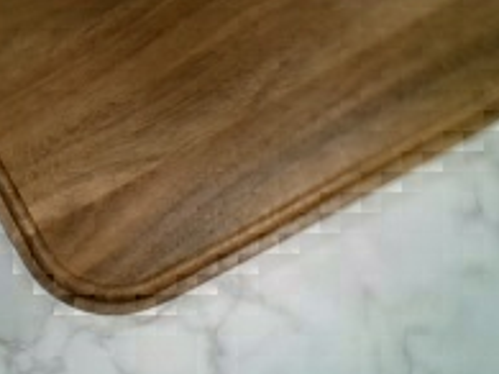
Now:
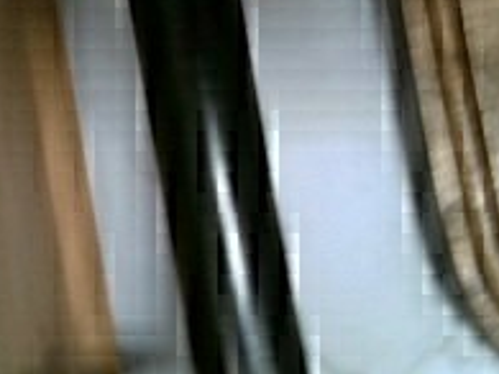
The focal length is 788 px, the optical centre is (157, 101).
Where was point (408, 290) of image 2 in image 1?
[26, 288]
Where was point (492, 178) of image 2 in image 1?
[32, 218]
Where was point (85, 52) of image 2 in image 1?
out of view
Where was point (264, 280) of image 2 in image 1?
out of view
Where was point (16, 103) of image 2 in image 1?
out of view
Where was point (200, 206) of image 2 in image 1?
out of view
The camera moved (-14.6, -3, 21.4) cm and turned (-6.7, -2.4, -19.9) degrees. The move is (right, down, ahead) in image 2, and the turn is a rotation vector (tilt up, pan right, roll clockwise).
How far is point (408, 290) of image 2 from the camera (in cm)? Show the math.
Match in image 1: (26, 288)
Lens distortion: small
With the camera's turn undone = (26, 288) rotated by (6.7, 2.4, 19.9) degrees = (22, 145)
Shift in x = 22 - 408 = -386 px
Pixels from centre = 22 - 157 = -135 px
Depth = (focal length * move right - pixels from centre * move ahead) / shift = (788 * (-14.6) - (-135) * 21.4) / (-386) = (-11504.8 - (-2889)) / (-386) = -8615.8 / (-386) = 22.3 cm
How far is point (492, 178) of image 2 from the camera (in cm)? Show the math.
Match in image 1: (32, 218)
Lens distortion: small
With the camera's turn undone = (32, 218) rotated by (6.7, 2.4, 19.9) degrees = (50, 83)
Shift in x = 50 - 492 = -442 px
Pixels from centre = 50 - 157 = -107 px
Depth = (focal length * move right - pixels from centre * move ahead) / shift = (788 * (-14.6) - (-107) * 21.4) / (-442) = (-11504.8 - (-2289.8)) / (-442) = -9215 / (-442) = 20.8 cm
